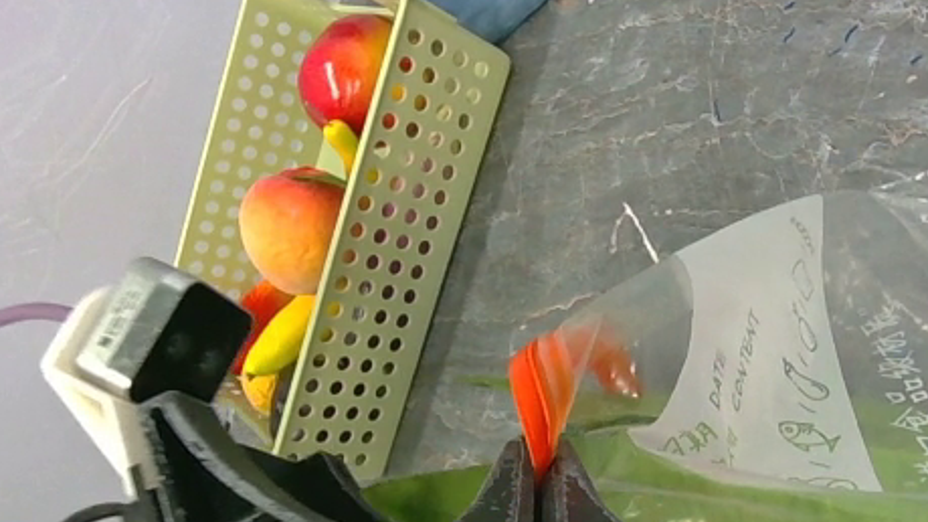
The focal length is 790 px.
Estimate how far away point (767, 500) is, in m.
0.26
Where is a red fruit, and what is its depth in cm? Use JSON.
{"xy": [340, 65], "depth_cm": 45.2}
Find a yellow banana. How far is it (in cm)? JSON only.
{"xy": [273, 353], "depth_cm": 48.2}
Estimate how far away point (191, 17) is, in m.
0.61
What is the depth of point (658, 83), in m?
0.38
